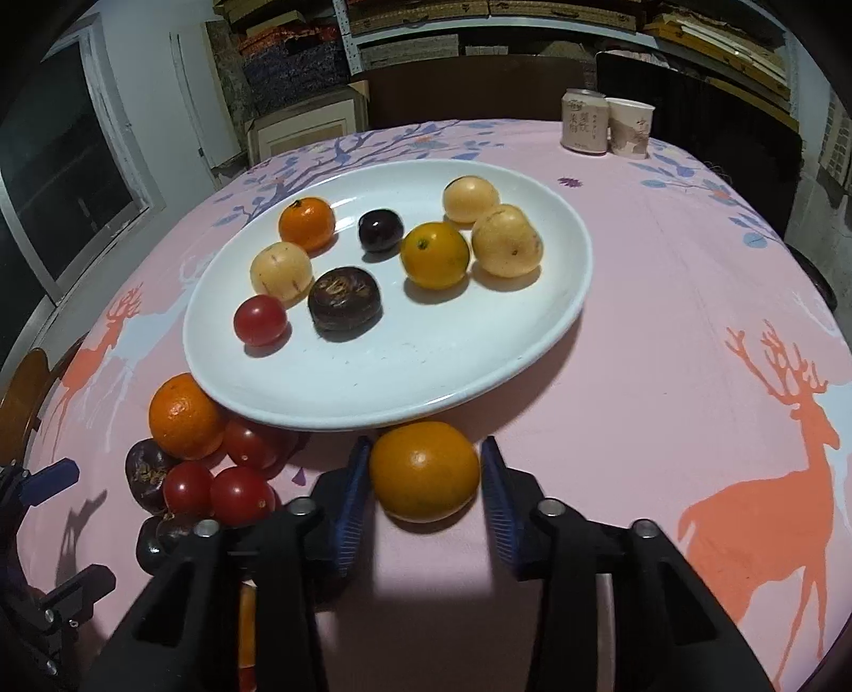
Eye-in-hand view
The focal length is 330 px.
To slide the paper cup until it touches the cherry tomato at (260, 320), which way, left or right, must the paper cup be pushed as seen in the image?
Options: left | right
left
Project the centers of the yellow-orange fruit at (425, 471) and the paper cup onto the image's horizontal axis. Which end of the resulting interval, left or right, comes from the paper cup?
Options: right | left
right
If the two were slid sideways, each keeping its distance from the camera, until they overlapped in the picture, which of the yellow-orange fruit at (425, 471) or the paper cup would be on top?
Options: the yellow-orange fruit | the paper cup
the yellow-orange fruit
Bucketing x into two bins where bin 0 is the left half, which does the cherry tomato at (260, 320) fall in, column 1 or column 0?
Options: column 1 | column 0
column 0
